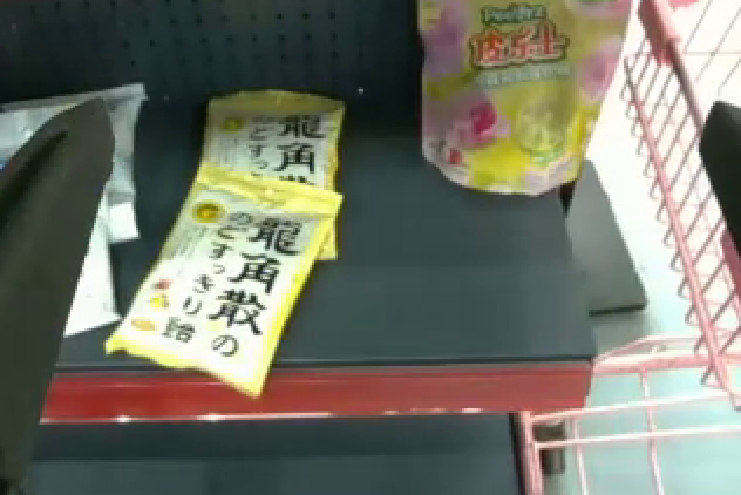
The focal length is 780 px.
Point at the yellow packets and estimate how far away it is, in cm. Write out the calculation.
Location: (242, 259)
Edges: (161, 246), (293, 302)
Apparent size = √((293 - 161)² + (302 - 246)²) = 143 px
Real size ≈ 12.4 cm
Distance from the camera = focal length × real size / apparent size = 780 × 12.4 / 143 = 67.6 cm
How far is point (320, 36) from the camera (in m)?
0.74
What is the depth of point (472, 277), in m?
0.66
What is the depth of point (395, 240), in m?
0.69
